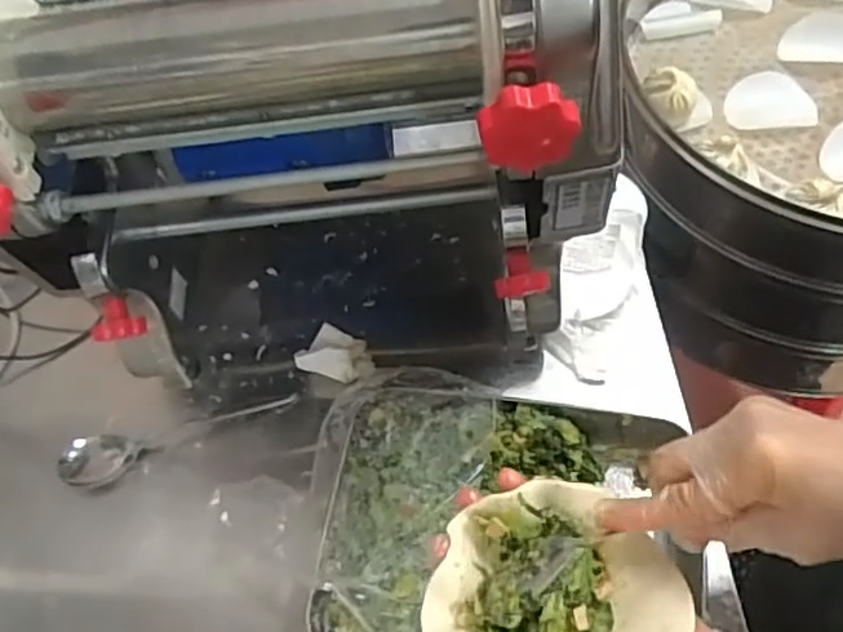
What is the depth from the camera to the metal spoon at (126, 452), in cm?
60.9
